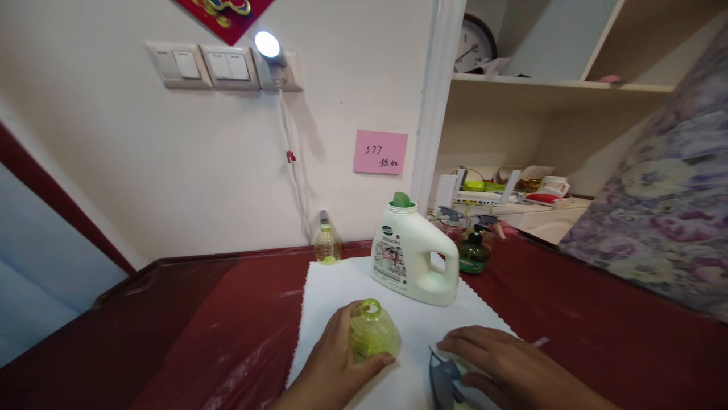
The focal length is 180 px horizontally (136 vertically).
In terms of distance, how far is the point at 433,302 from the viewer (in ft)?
1.210

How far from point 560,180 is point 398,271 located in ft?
3.176

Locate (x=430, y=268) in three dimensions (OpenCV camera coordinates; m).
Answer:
(0.156, 0.182, 0.387)

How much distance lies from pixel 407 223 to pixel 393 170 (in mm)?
253

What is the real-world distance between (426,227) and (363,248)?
29.4 cm

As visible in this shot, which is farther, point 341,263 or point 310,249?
point 310,249

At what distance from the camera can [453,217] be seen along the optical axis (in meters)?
0.500

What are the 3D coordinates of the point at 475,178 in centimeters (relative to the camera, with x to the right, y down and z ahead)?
(61.1, -18.0, 92.8)

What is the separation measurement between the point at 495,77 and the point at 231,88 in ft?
2.019

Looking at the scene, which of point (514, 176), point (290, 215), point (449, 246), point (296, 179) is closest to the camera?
point (449, 246)

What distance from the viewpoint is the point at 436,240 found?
319 millimetres

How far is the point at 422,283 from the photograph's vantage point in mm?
356

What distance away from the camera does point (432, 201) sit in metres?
0.656

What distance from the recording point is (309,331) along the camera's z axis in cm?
32.3

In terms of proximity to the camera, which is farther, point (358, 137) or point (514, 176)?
point (514, 176)

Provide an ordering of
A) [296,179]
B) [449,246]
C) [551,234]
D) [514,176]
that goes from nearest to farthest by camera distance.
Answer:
1. [449,246]
2. [296,179]
3. [514,176]
4. [551,234]

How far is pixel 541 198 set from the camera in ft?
2.543

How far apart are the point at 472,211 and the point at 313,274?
638 mm

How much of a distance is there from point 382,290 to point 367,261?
0.112 metres

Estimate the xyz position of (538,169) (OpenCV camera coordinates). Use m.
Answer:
(0.925, -0.235, 0.921)

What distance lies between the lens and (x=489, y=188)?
2.789ft

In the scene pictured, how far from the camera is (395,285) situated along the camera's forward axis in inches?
15.39

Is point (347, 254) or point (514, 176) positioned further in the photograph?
point (514, 176)
